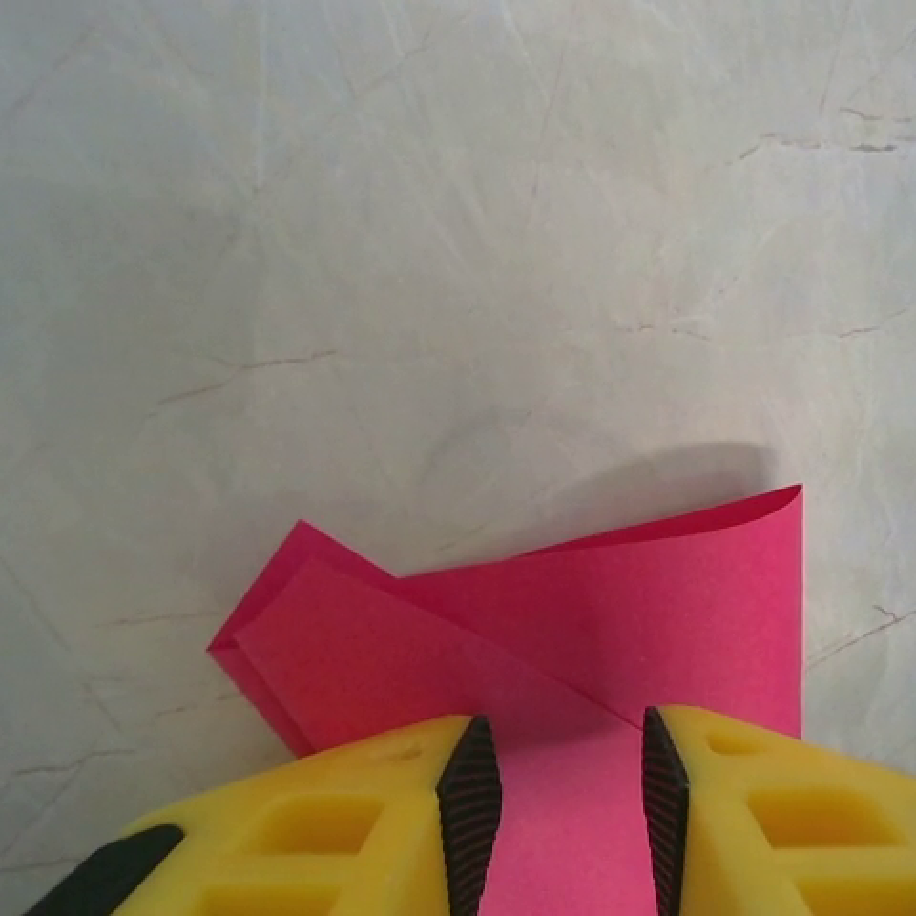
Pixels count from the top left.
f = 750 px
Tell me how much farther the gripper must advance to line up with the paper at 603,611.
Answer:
Approx. 0.4 inches
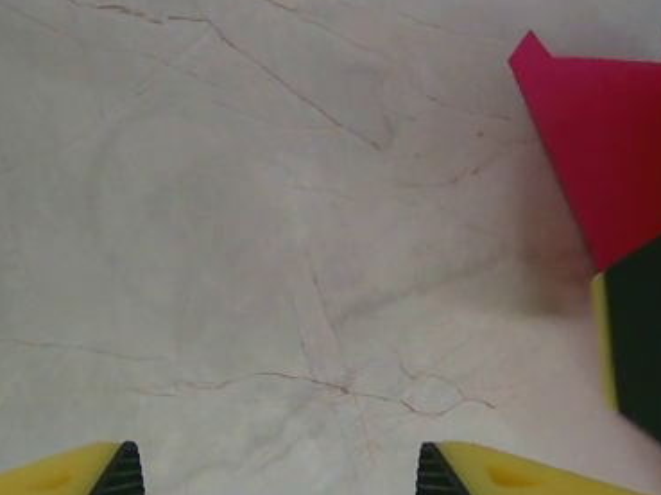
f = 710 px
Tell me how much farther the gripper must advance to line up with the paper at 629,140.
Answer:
Approx. 6.4 inches
